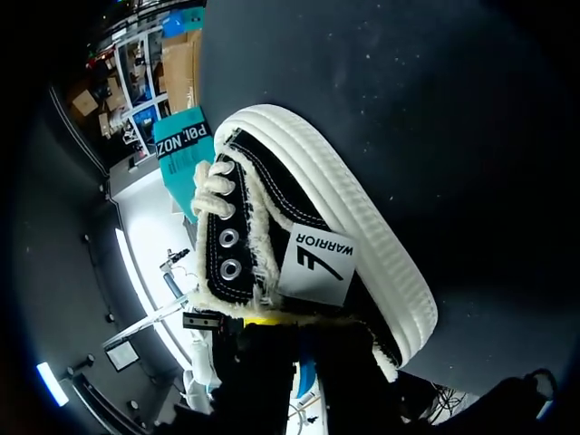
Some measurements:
Q: What gripper opening do I need for the white label seen at (319, 258) (m)? Round it. Reply in plain English.
A: 0.04 metres
Q: From this vantage point, how far off is the shoebox seen at (184, 140) (m)? Round it. Reply in plain English.
A: Close to 0.36 metres.
Q: Distance between the shoe seen at (276, 176) and the shoebox seen at (184, 140) please
[m] Round it. Reply in plain English.
A: ~0.41 metres
Q: Estimate depth: the shoe. [m] Round it. Reply in plain English.
A: I'd estimate 0.11 metres.
